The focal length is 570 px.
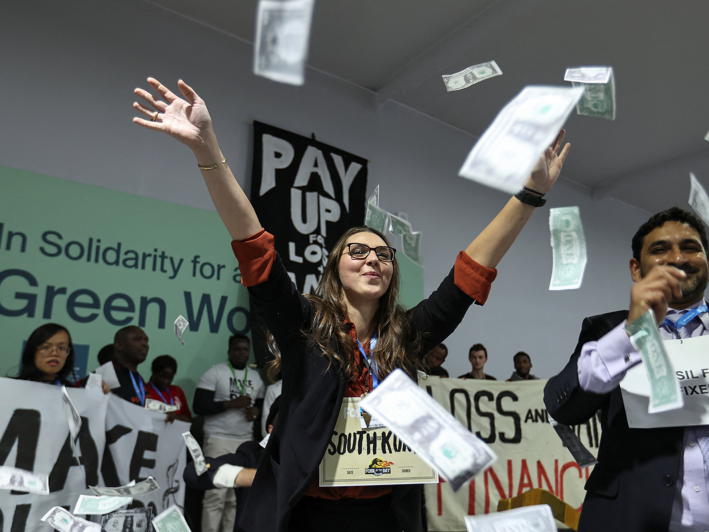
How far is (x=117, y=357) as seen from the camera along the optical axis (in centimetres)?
392

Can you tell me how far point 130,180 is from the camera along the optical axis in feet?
15.4

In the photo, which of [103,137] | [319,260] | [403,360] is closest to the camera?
[403,360]

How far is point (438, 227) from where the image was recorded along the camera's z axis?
680 cm

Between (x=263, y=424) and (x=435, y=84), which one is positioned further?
(x=435, y=84)

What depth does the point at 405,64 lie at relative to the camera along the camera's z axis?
6.04 meters

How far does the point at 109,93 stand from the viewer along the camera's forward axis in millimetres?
4729

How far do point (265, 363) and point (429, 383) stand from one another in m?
1.41

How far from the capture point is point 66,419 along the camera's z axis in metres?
2.79

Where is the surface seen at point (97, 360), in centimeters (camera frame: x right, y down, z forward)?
(-192, 70, 423)

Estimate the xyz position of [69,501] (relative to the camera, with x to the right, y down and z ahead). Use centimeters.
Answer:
(-136, 113, 270)

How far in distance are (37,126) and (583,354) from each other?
4.43 metres

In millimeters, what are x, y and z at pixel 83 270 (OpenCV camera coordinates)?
(-2049, 32, 4287)

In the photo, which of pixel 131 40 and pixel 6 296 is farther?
pixel 131 40

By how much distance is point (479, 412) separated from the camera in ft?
16.2

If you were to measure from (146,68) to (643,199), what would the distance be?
787 centimetres

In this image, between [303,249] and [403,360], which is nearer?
[403,360]

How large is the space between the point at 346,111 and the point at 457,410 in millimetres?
3376

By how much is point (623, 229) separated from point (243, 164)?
694 centimetres

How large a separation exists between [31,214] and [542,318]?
20.3 ft

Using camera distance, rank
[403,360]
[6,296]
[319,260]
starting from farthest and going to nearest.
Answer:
1. [319,260]
2. [6,296]
3. [403,360]

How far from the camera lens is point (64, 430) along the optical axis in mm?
2753

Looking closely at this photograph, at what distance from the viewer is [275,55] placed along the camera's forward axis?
1.43m
